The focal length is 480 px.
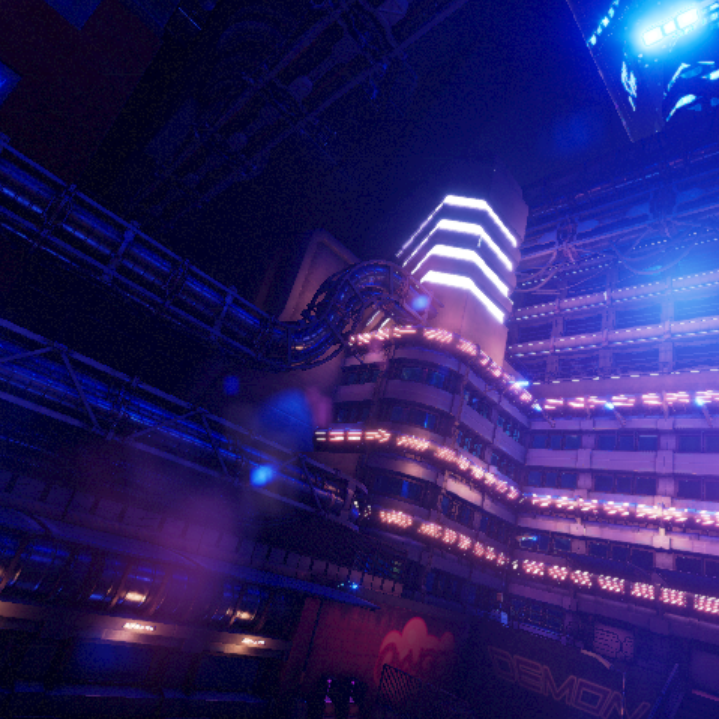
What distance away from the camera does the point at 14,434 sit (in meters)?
15.9

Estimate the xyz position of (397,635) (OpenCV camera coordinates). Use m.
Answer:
(2.02, 14.95, 25.41)

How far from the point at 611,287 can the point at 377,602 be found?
129 ft

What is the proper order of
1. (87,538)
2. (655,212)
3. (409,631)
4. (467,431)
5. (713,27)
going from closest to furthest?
1. (87,538)
2. (409,631)
3. (467,431)
4. (655,212)
5. (713,27)

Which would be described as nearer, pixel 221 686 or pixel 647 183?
pixel 221 686

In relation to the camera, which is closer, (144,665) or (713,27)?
(144,665)

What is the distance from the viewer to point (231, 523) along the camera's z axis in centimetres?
1945

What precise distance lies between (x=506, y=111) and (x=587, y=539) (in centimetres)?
6132

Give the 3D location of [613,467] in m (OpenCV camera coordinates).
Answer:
(17.42, 7.49, 33.00)

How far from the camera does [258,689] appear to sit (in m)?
20.2

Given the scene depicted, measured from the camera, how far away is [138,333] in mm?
39004

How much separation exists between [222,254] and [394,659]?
45289mm

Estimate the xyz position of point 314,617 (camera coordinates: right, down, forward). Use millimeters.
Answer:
(-2093, 12002, 21799)

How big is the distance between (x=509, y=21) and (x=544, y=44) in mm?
5809

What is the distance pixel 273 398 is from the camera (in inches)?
1284

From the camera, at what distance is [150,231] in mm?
33746

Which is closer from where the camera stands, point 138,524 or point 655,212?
point 138,524

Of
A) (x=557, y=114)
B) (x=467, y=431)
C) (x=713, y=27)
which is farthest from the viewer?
(x=713, y=27)

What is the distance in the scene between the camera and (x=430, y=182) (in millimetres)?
42230

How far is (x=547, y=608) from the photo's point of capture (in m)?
32.2

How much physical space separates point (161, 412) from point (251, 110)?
1418 centimetres

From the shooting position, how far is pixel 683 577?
25.5 m

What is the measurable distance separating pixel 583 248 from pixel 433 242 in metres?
17.1
